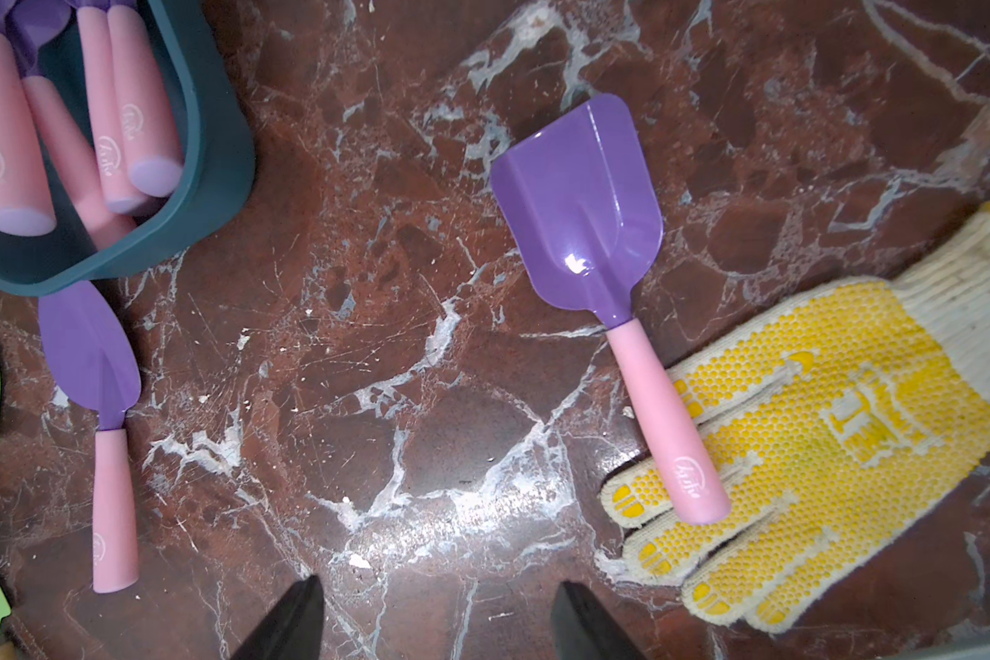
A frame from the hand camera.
If a scanner swept across the photo starting from its left edge, which would it reach first, the glove or the purple shovel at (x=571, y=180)? the purple shovel
Seen from the camera, does reaching the glove from its right put the hand between the purple shovel and the glove? no
Suppose you tipped the photo onto its side so its top edge faced right. Which of the glove or the purple shovel would sit nearer the left edge? the glove
